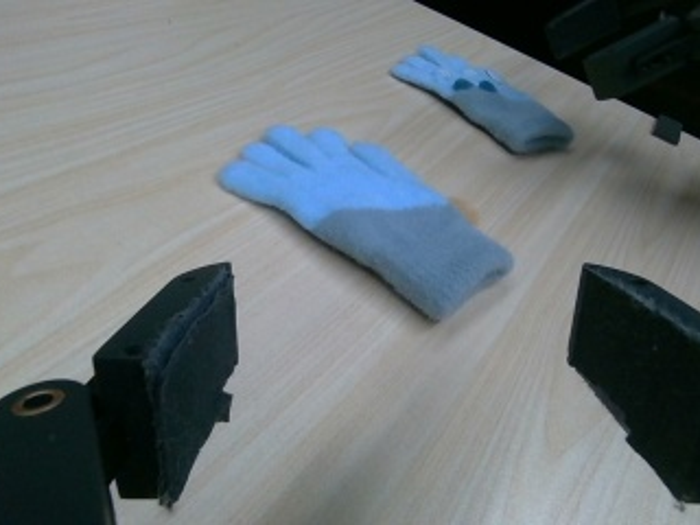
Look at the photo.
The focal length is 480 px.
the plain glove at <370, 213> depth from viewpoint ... 8.2 in
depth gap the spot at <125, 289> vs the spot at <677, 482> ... 4.0 in
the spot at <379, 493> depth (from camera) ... 5.5 in
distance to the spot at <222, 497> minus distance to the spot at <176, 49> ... -6.6 in
